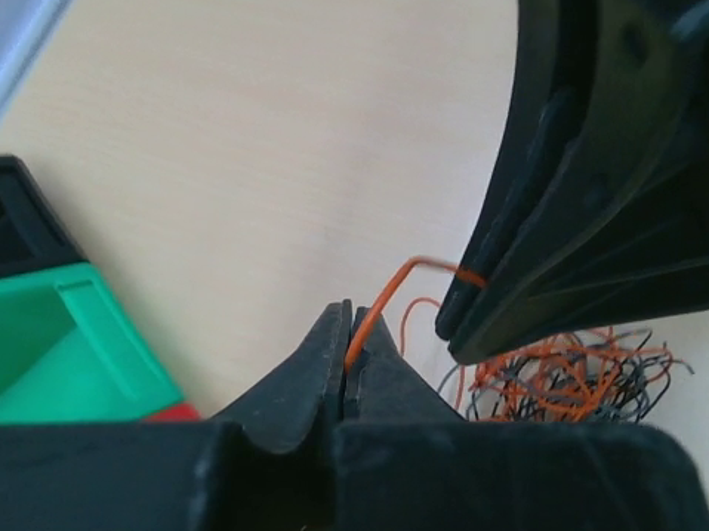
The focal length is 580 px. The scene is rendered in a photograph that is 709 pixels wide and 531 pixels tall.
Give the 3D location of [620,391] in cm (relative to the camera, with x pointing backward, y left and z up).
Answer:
(-31.3, -14.7, -6.9)

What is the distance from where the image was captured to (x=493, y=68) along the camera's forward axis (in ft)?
1.29

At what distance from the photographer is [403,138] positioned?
395mm

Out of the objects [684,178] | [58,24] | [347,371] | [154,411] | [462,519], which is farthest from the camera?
[58,24]

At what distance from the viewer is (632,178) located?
11.0 cm

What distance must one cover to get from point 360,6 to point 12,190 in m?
0.29

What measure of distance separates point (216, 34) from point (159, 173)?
125 millimetres

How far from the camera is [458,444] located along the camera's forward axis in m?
0.03

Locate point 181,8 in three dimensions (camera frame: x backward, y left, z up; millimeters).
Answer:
(-482, 144, 215)

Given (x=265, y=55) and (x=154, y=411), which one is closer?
(x=154, y=411)

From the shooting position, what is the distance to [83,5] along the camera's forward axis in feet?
1.68

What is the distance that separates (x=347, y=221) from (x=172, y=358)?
0.482 ft

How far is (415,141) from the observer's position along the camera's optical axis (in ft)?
1.29

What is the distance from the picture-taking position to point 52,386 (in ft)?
1.31

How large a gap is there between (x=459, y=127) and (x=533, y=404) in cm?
18.5

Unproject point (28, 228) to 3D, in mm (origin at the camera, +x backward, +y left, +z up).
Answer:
(-394, 219, 25)

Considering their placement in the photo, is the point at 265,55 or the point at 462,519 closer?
the point at 462,519

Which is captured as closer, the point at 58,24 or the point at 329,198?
the point at 329,198

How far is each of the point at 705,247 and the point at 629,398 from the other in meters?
0.20

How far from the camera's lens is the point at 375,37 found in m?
0.43

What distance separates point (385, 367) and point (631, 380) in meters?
0.26

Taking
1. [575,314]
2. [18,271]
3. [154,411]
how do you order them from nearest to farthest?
1. [575,314]
2. [154,411]
3. [18,271]

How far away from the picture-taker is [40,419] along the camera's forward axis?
0.40 meters
